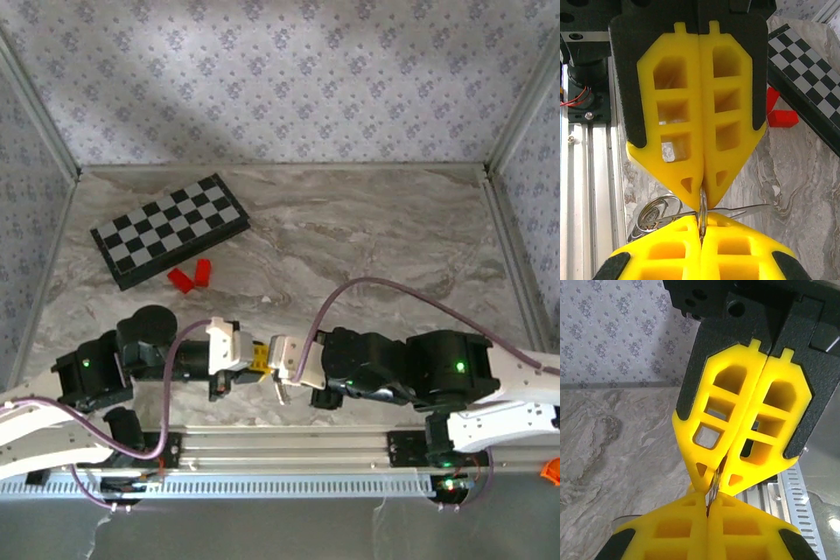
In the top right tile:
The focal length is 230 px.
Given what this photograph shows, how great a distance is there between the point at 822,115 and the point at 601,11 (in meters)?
0.551

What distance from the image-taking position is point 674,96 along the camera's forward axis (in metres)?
0.072

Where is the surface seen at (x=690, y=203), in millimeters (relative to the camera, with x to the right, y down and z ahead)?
(-4, 23, 83)

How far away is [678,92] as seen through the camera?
7.2 centimetres

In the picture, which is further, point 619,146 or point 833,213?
point 833,213

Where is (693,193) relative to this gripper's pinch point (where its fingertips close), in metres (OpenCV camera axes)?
(-0.002, -0.016, -0.011)

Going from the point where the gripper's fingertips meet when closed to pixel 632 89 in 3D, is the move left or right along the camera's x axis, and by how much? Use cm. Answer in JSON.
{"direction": "left", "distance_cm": 2.0}

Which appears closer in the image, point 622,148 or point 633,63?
point 633,63

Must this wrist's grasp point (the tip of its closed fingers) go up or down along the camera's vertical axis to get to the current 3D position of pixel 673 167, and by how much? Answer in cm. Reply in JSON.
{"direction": "up", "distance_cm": 2.6}

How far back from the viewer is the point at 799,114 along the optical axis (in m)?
0.558

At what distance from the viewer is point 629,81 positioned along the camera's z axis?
0.217 ft

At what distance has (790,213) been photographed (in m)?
0.446

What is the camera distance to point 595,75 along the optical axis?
0.387m

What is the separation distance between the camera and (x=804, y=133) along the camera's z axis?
0.543 metres

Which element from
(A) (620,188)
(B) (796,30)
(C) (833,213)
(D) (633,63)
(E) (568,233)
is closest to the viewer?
(D) (633,63)

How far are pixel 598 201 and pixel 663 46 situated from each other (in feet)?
1.128

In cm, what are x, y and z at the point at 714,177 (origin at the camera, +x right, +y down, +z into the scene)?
(0.5, 1.4, 8.3)

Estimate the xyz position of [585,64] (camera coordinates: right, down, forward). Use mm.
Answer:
(-177, -116, 346)

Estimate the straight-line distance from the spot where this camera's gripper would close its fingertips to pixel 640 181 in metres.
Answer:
0.310

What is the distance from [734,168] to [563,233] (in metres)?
0.340

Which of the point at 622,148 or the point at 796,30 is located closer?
the point at 622,148

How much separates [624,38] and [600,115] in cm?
37.7

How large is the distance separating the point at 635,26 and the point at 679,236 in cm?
6.5

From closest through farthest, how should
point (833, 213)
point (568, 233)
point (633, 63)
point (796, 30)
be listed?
point (633, 63)
point (568, 233)
point (833, 213)
point (796, 30)

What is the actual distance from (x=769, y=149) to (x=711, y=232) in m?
0.443

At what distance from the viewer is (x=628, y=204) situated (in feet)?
1.194

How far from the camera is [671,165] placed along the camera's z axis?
7.6 centimetres
